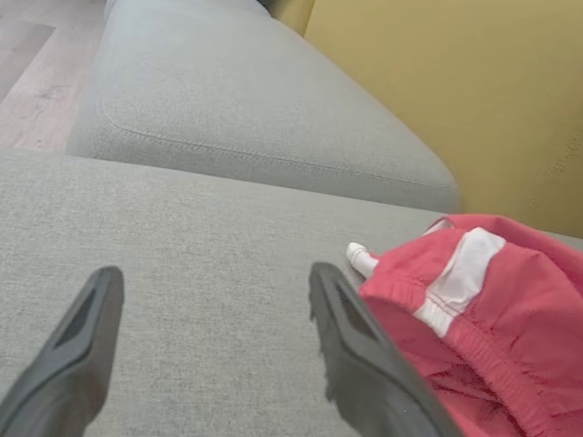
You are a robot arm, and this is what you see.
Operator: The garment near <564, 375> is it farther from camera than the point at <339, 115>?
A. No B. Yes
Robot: A
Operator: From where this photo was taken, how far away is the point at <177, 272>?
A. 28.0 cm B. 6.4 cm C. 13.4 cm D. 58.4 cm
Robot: A
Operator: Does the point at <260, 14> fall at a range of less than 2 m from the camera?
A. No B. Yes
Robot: B
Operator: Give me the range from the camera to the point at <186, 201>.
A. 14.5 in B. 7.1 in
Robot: A
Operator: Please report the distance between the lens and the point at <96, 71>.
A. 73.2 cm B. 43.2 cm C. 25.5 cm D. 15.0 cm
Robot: A
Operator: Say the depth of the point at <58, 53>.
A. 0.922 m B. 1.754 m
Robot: B
